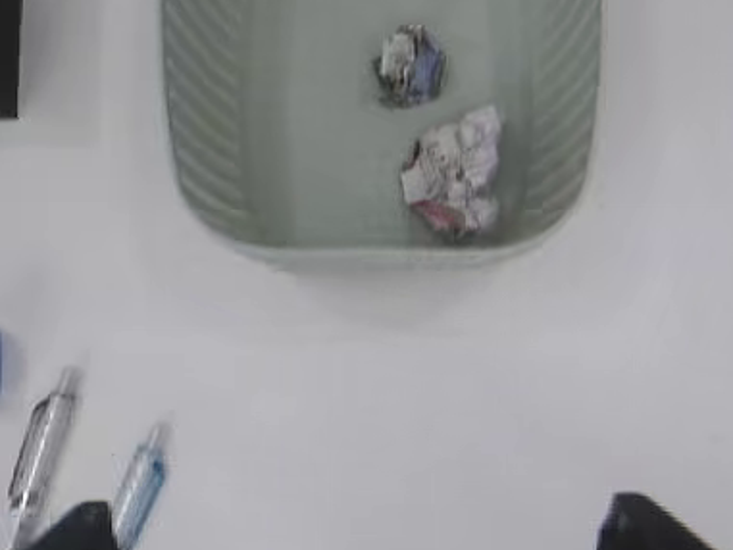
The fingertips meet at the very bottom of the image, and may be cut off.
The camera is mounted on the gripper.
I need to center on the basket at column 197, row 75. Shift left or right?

Left.

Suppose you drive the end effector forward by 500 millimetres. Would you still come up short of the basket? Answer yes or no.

No.

